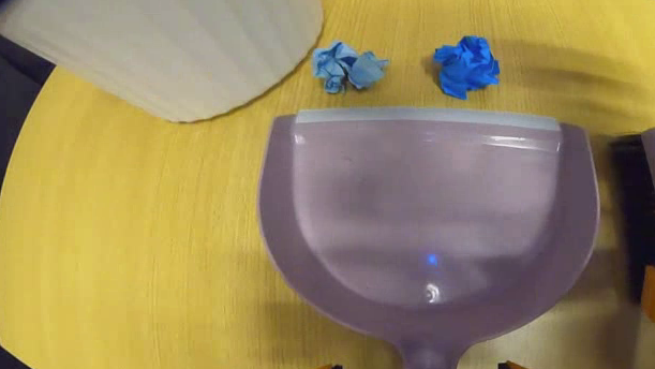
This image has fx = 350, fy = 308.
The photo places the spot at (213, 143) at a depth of 0.266 meters.
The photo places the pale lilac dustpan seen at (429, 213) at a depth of 0.200 meters.
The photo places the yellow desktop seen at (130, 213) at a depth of 0.266 meters.
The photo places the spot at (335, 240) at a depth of 0.208 meters.
